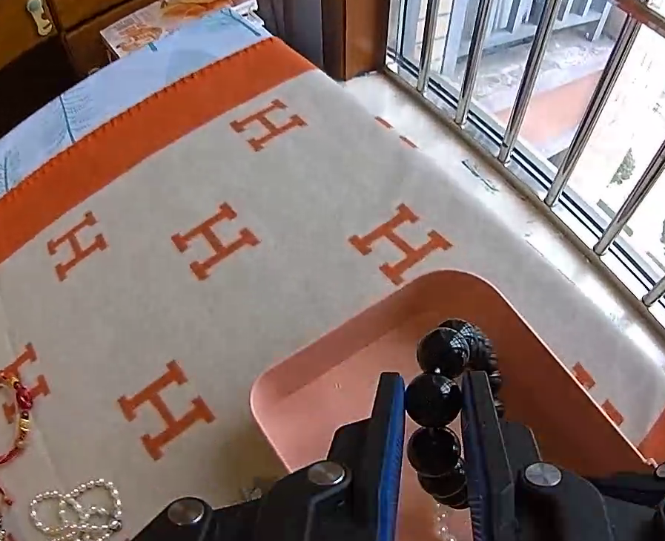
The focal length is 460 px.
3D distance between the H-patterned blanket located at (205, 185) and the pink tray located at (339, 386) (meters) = 0.174
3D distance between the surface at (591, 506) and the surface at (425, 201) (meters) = 0.252
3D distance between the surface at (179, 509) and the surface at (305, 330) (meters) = 0.186
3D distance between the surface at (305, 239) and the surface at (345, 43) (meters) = 0.695
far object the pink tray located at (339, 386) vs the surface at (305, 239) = surface at (305, 239)
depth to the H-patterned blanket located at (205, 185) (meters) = 0.318
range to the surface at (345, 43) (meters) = 0.833
